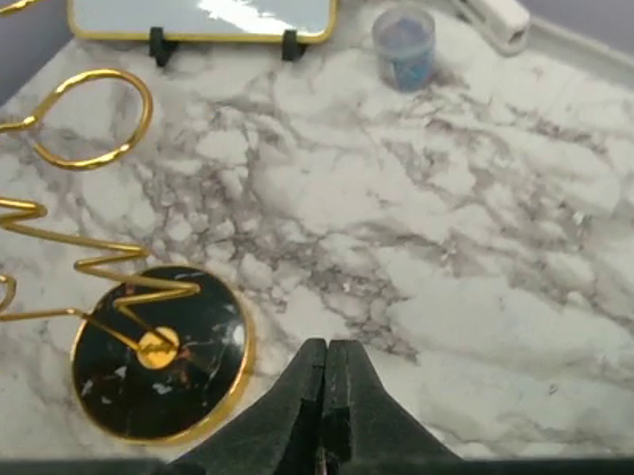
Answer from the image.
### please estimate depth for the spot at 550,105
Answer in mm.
573 millimetres.

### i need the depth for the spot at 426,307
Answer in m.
0.506 metres.

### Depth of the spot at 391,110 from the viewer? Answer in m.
0.608 metres.

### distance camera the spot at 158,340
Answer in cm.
51.7 centimetres.

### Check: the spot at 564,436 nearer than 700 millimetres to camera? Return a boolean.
True

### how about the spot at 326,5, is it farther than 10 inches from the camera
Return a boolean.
True

